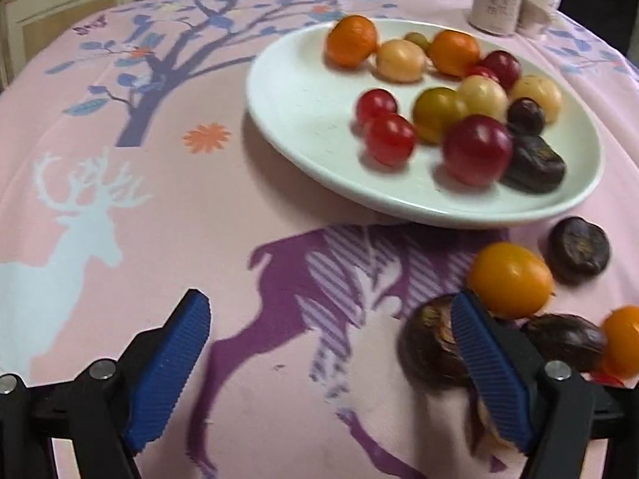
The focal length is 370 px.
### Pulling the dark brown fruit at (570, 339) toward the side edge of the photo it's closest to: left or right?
right

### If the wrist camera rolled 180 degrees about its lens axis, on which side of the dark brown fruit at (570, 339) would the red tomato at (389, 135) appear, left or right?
right

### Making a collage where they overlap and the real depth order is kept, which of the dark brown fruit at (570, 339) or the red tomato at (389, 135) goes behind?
the red tomato

